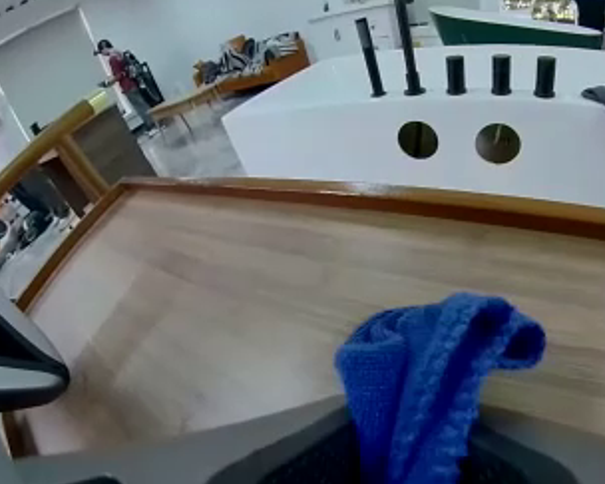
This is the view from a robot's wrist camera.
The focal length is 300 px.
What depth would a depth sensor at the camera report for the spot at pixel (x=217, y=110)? ~413.3 cm
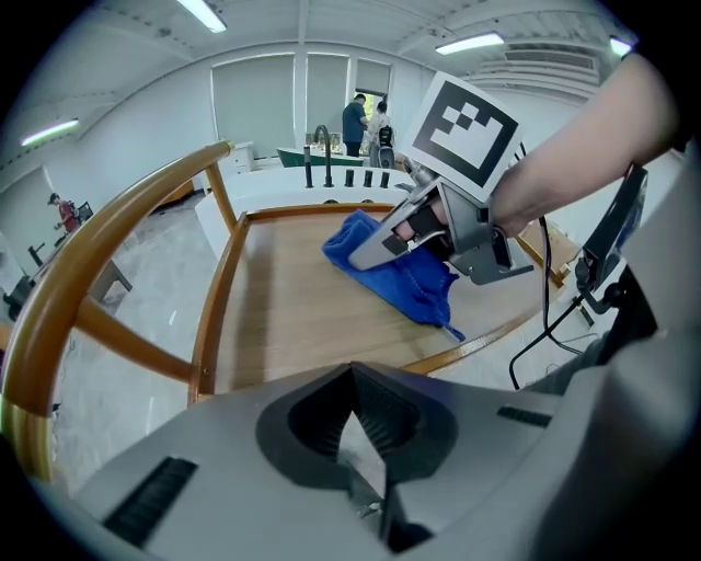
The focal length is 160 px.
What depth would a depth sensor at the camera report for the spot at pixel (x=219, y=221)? ~69.9 cm
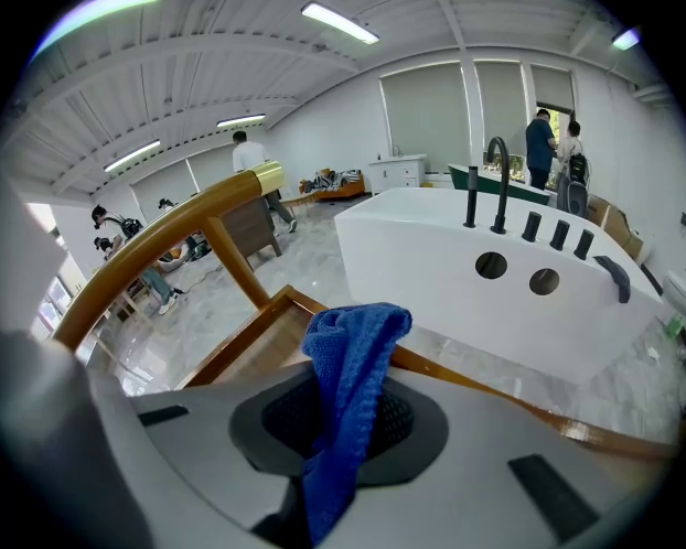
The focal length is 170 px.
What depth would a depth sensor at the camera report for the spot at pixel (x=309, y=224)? ~286.1 cm
